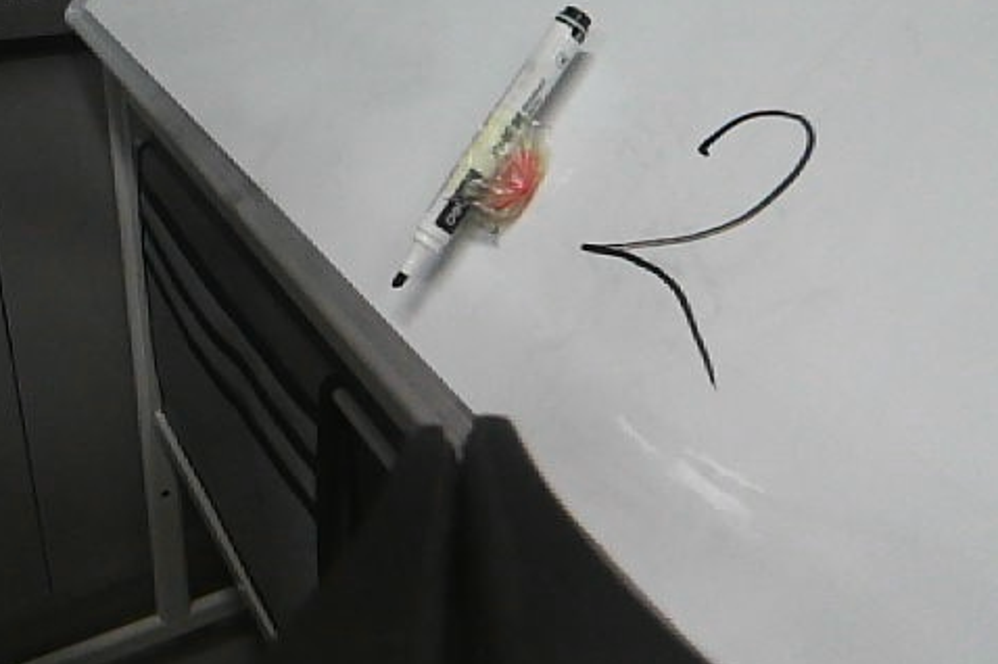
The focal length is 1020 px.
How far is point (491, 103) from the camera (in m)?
0.47
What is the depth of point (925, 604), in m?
0.26
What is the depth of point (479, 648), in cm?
8.2
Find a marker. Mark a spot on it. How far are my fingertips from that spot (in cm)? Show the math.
Where the fingertips would meet: pixel (469, 498), depth: about 11.7 cm
Marker: pixel (523, 101), depth: about 41.8 cm
Ahead = object depth - fingertip depth = 41.8 - 11.7 = 30.1 cm
Right of the fingertips: about 2.4 cm
Down from the fingertips: about -8.1 cm
Distance = sqrt(ahead^2 + right^2 + down^2) = sqrt(30.1^2 + 2.4^2 + (-8.1)^2) = 31.3 cm
